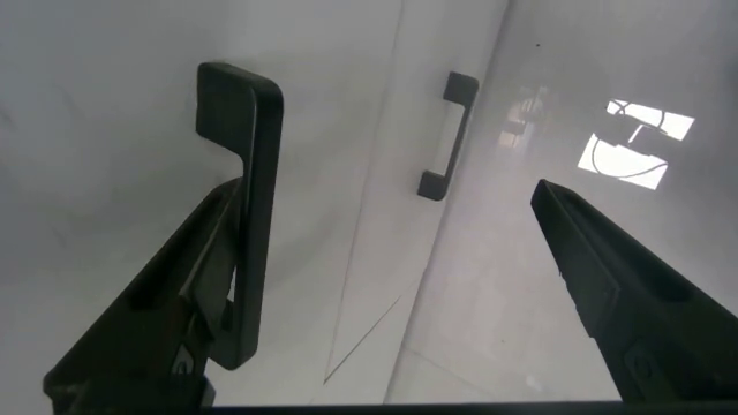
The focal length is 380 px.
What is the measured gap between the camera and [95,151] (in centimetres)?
9.8

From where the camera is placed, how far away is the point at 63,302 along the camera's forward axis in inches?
4.16

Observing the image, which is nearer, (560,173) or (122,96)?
(122,96)

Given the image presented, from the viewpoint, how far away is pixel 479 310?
1.929ft

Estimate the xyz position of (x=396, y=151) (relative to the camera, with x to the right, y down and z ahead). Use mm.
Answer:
(21, -42, 269)

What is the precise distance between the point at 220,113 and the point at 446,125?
0.27 metres

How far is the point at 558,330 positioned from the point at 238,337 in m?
0.53

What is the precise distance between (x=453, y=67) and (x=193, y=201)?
252mm

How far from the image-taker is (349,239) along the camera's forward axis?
0.26 meters

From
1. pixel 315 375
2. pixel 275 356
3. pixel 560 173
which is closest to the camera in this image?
pixel 275 356

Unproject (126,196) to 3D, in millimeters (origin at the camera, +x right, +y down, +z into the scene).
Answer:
(-70, -4, 110)

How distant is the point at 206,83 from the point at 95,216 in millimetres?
49

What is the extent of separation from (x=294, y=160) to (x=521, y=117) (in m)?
0.40

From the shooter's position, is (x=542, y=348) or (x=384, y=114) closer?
(x=384, y=114)

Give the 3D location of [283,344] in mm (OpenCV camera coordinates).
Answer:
(-50, 80, 226)

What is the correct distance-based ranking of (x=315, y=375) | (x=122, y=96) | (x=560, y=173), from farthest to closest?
(x=560, y=173) → (x=315, y=375) → (x=122, y=96)

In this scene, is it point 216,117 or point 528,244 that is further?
point 528,244

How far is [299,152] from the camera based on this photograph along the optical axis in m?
0.17

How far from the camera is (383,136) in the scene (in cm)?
24.2

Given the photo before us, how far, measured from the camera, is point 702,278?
436mm

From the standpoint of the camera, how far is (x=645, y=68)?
0.41 meters

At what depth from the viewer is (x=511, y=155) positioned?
19.81 inches

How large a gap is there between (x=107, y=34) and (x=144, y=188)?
0.04 meters
